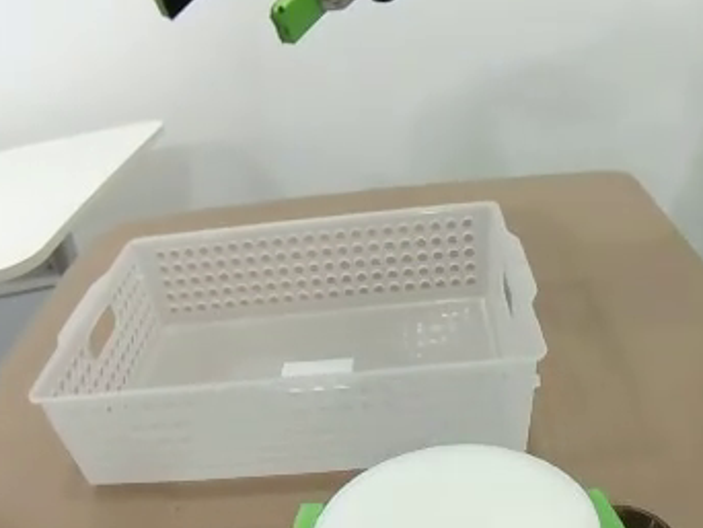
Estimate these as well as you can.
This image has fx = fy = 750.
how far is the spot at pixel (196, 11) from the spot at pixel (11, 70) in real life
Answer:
0.41 metres
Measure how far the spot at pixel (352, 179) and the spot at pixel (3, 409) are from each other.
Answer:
1.01 metres
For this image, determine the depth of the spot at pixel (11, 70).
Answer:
1.38 metres
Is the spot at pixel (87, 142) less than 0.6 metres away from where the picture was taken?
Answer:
no
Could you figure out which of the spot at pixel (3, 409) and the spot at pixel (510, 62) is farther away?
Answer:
the spot at pixel (510, 62)
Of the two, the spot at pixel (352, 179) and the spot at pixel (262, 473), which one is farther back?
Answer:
the spot at pixel (352, 179)
